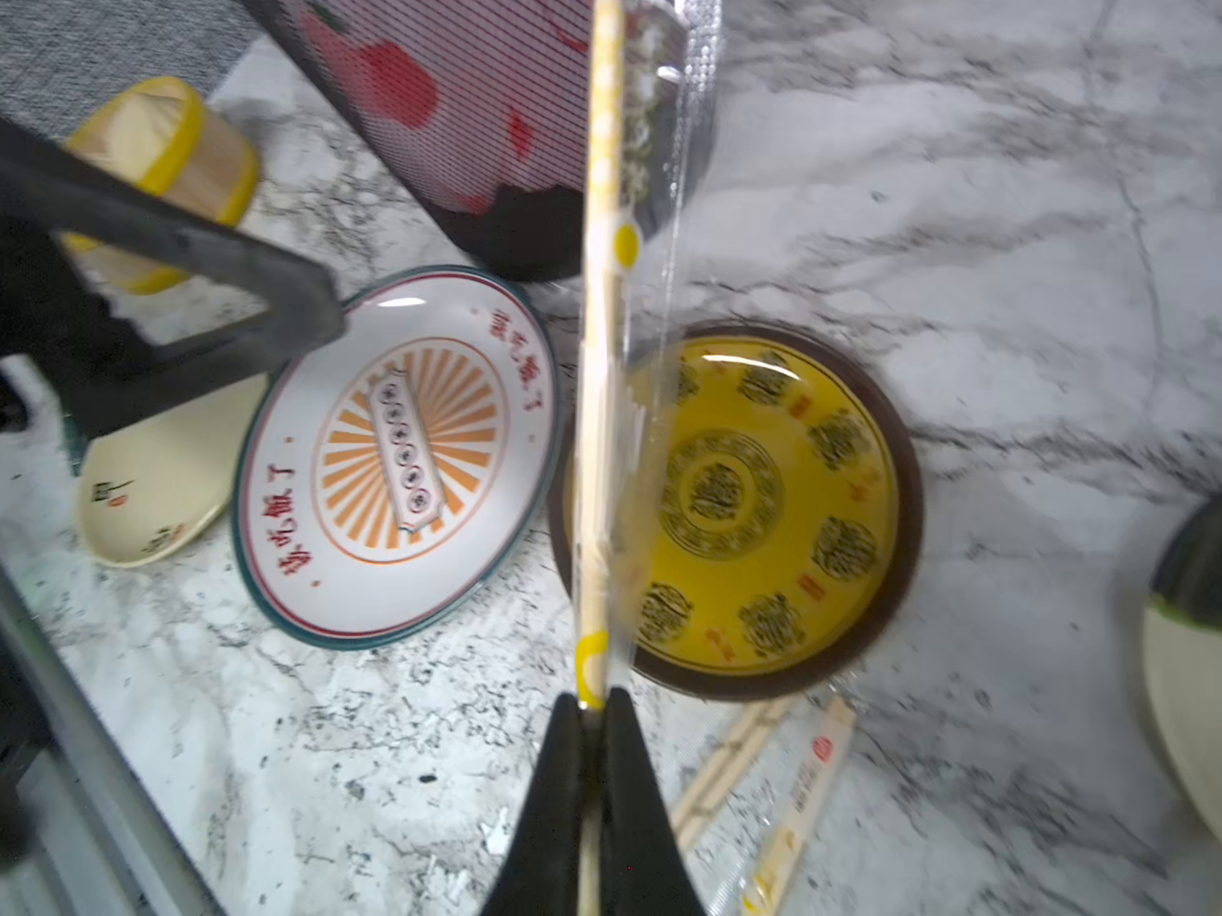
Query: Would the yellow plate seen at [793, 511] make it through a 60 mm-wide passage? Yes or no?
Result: No.
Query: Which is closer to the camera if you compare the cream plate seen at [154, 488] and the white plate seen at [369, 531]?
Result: Looking at the cream plate seen at [154, 488] and the white plate seen at [369, 531], the camera sits closer to the white plate.
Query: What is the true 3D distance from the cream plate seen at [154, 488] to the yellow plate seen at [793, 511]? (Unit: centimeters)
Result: Going straight from the cream plate seen at [154, 488] to the yellow plate seen at [793, 511] covers 40.2 cm.
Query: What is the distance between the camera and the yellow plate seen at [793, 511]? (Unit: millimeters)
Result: From the viewpoint of this photo, the yellow plate seen at [793, 511] is 229 mm away.
